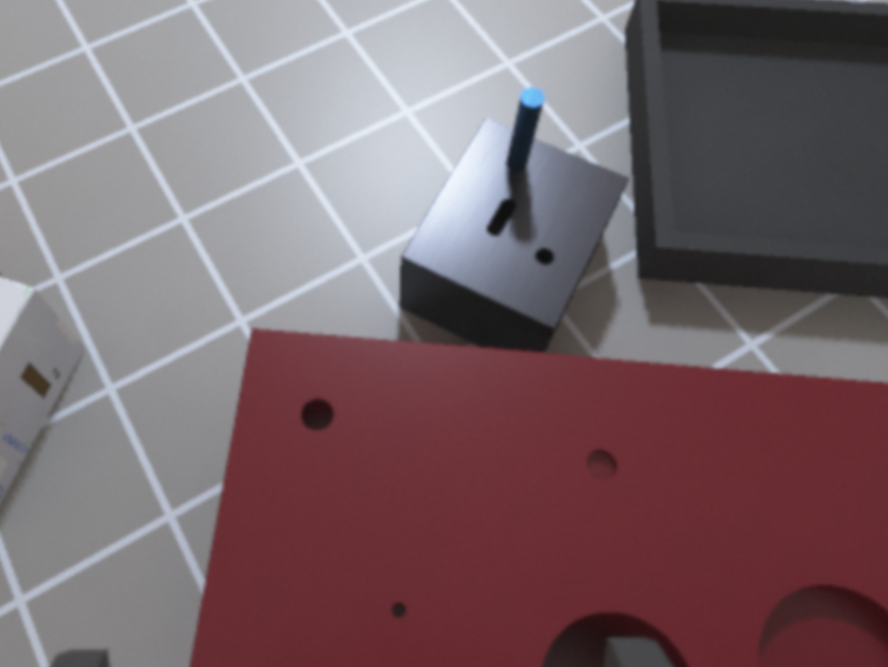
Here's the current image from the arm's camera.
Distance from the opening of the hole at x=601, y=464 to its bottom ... 3 millimeters
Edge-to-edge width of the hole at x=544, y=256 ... 7 millimeters
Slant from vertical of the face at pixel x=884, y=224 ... 90°
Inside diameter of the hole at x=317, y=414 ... 10 millimeters
